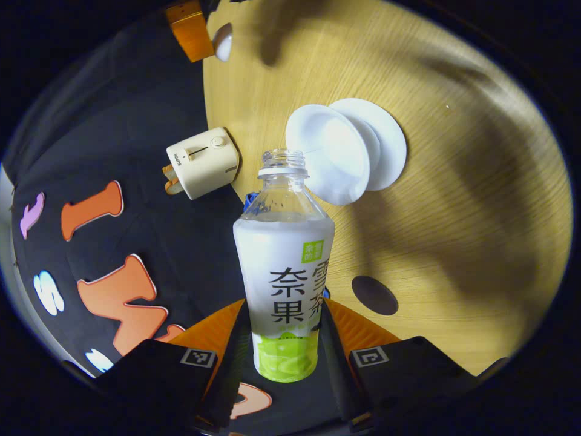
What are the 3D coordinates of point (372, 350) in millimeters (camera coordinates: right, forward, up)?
(38, 61, -66)

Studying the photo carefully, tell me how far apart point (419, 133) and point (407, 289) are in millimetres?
170

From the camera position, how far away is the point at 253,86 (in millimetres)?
197

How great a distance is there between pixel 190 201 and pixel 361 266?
1.737 ft

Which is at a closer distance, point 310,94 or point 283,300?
point 283,300

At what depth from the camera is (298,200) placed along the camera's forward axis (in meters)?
0.097

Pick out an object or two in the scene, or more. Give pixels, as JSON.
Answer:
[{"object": "dark round coaster", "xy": [374, 295]}, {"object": "water bottle", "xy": [282, 266]}, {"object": "teacup", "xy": [327, 154]}]

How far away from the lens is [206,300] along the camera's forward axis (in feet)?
1.383

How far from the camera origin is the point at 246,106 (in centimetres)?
24.7

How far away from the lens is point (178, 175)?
32.4cm

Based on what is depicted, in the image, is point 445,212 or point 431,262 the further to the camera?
point 431,262

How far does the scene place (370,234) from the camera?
184 mm

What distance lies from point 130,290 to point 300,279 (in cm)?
54.0

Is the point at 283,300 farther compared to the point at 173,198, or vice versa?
the point at 173,198

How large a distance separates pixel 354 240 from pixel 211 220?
44.1 centimetres

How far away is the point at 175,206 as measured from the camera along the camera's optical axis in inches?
20.82

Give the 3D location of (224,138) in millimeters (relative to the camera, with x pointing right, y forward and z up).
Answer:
(-134, 355, 187)

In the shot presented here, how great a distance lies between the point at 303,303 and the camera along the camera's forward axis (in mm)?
96
